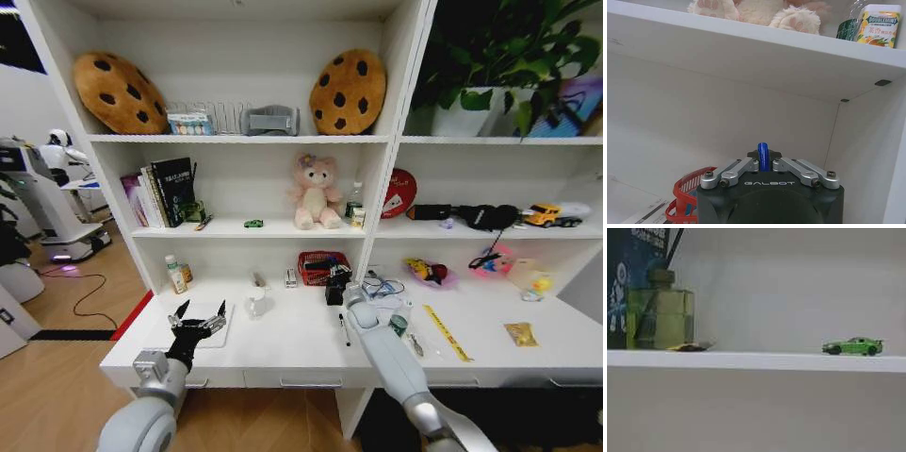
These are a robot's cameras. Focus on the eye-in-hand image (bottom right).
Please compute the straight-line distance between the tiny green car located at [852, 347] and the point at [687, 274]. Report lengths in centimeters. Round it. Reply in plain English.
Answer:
I'd say 34 cm.
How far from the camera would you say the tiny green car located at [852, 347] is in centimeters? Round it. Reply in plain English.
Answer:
Looks like 57 cm.
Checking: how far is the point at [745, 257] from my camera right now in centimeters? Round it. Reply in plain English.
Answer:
Its depth is about 76 cm.
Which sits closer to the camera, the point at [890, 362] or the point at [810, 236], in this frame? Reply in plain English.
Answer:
The closer one is the point at [890, 362].
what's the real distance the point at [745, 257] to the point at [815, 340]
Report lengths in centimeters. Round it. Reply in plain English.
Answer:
About 19 cm apart.
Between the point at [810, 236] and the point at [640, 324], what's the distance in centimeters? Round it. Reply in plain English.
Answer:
32 cm
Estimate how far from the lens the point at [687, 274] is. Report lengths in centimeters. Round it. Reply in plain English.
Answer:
Approximately 77 cm.
